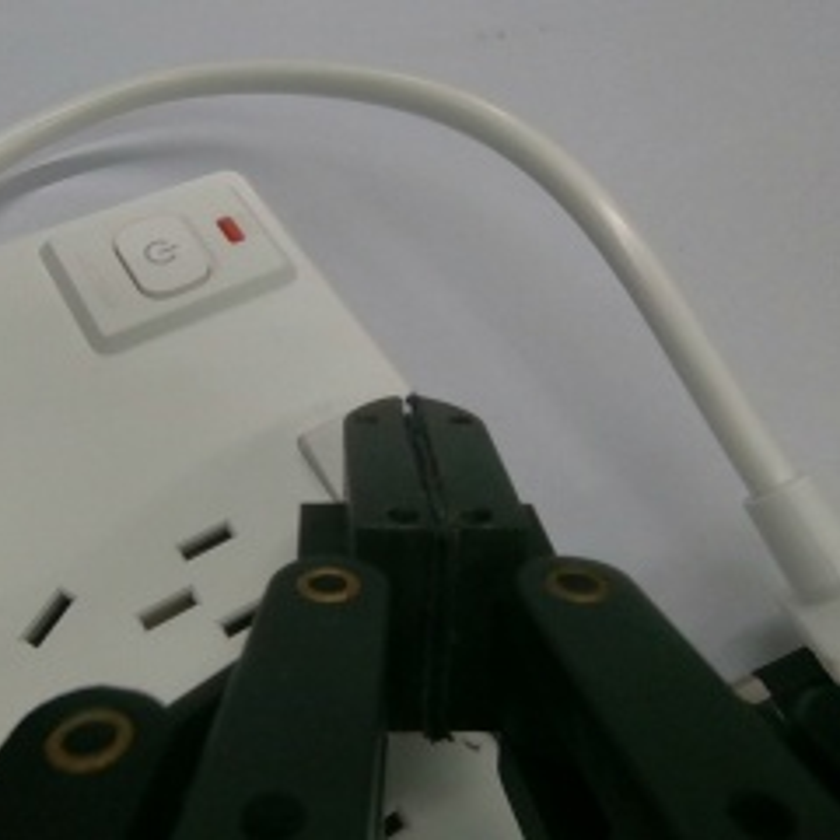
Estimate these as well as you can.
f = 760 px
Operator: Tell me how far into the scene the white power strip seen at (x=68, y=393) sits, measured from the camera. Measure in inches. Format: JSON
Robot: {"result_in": 4.7}
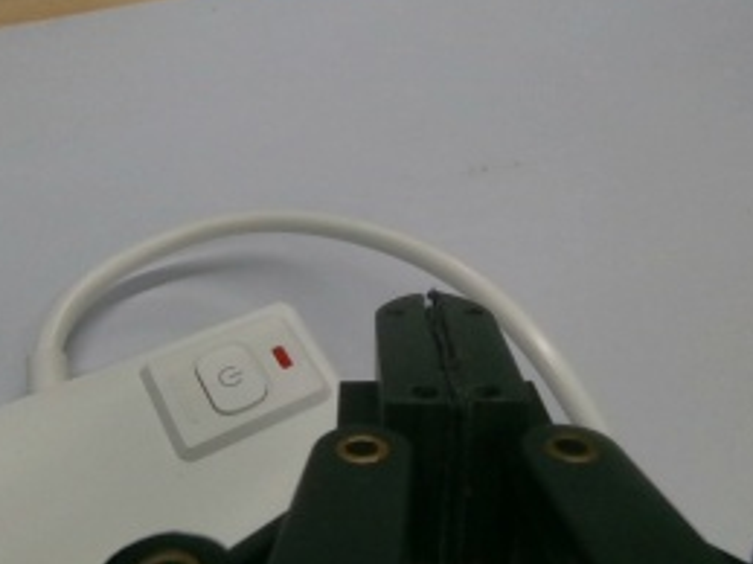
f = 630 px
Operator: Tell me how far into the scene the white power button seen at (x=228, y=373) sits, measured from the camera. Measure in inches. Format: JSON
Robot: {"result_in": 6.0}
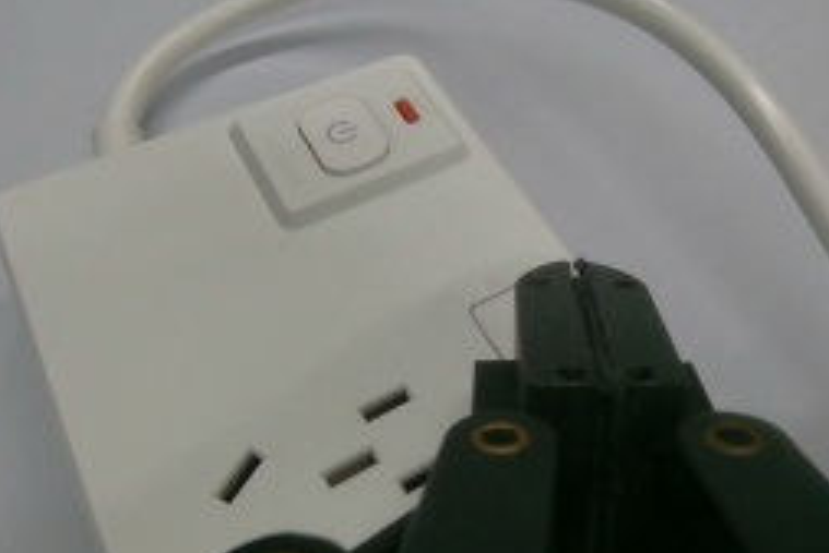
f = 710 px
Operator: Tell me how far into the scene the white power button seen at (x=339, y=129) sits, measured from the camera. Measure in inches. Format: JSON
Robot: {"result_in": 5.3}
